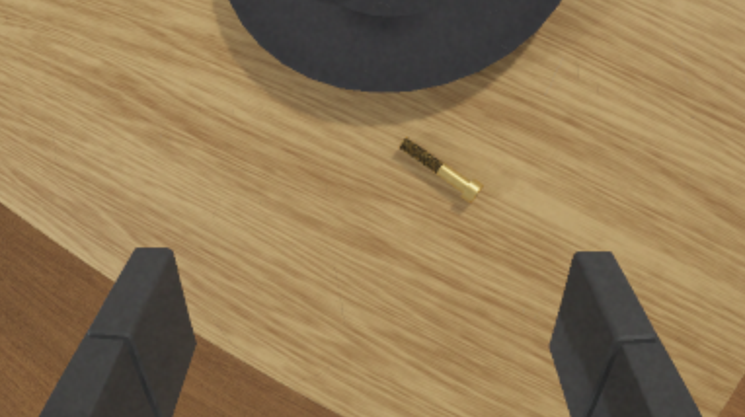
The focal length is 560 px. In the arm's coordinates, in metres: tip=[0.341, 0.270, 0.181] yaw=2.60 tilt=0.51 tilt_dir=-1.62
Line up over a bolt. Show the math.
Bolt: pixel (443, 170)
Where the gripper would land: (466, 214)
Error right in the picture ≈ -0.012 m
Error up in the picture ≈ 0.023 m
Picture right, in the arm's axes = (cos(yaw), sin(yaw)) = (cos(2.60), sin(2.60)) = (-0.857, 0.516)
Picture up, in the arm's axes = (-sin(yaw), cos(yaw)) = (-0.516, -0.857)
Move = error right × picture right + error up × picture up = -0.012 × (-0.857, 0.516) + 0.023 × (-0.516, -0.857) = (-0.002, -0.026) m
Goal = tip + move = (0.341, 0.270) + (-0.002, -0.026) = (0.339, 0.244) m
Distance to move = √((-0.002)² + (-0.026)²) = 0.026 m
Lined up before moving (within 0.02 m)? 0.026 ≥ 0.02, so no
